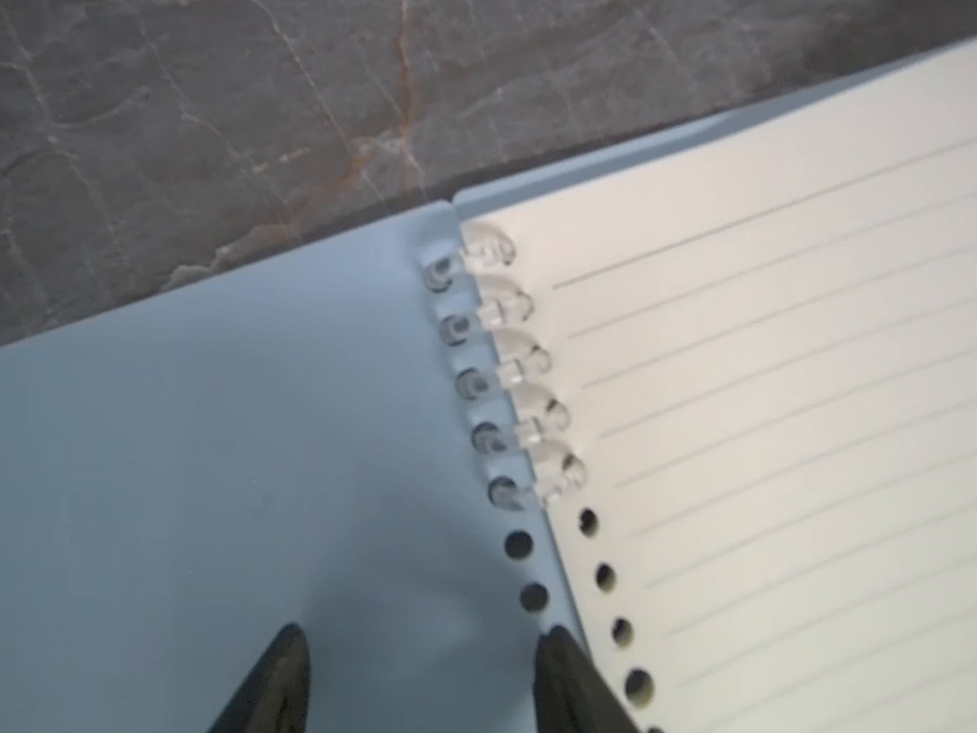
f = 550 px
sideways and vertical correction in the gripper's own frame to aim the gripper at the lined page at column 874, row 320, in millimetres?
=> Go 90 mm to the right and 41 mm up.
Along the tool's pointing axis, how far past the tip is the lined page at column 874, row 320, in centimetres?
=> Something like 3.6 cm.
